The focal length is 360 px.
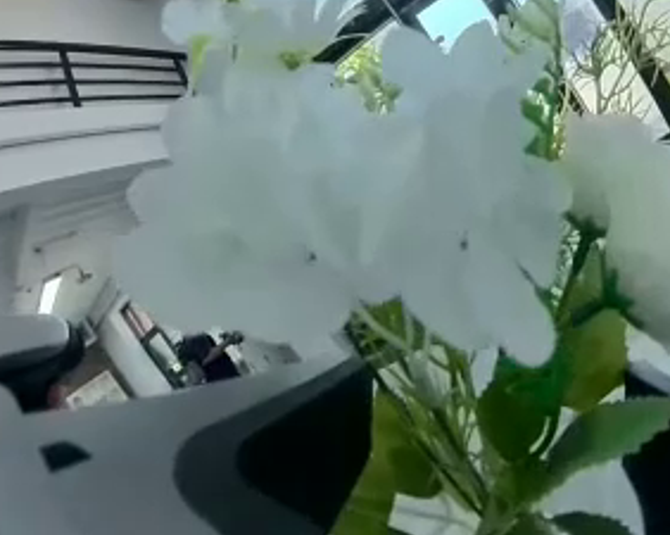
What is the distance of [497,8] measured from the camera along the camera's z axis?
2.382m

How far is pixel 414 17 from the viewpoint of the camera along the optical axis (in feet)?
9.160

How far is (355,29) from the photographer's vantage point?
3.089 metres

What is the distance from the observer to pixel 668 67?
1.762 m
